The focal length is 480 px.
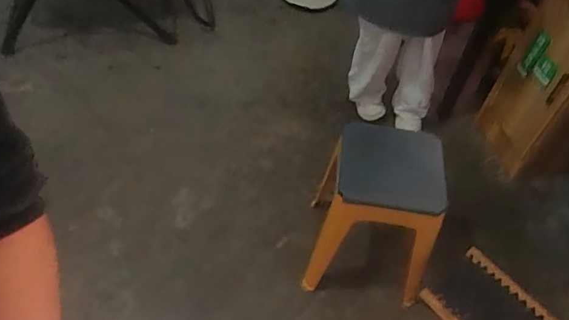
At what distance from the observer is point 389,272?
161.2cm

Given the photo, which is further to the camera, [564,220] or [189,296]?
[564,220]

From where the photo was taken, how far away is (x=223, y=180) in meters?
1.897

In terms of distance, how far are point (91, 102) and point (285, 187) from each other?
0.942m

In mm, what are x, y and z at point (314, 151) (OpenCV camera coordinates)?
(122, -35, 1923)

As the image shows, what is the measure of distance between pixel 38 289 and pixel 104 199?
55.69 inches

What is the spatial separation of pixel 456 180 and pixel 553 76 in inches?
21.75

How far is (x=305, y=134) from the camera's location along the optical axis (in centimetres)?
199.2

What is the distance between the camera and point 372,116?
208.3 centimetres

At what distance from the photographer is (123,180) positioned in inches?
72.60

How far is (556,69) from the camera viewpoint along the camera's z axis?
167.6cm

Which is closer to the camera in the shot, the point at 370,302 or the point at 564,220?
the point at 370,302

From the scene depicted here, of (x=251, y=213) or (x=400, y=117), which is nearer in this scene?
(x=251, y=213)

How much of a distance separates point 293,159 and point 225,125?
35.7 cm

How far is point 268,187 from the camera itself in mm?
1877

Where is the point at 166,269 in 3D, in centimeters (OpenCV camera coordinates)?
(-41.2, 38.1, 164.9)

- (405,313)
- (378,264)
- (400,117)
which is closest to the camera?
(405,313)

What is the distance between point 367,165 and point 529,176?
2.677 feet

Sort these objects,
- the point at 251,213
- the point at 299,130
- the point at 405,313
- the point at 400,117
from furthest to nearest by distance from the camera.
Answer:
1. the point at 400,117
2. the point at 299,130
3. the point at 251,213
4. the point at 405,313

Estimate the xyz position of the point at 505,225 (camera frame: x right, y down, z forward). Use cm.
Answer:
(87.3, 26.0, 188.5)

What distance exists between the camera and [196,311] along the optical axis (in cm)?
155.8

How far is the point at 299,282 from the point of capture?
5.285 feet

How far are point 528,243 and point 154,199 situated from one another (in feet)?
4.671
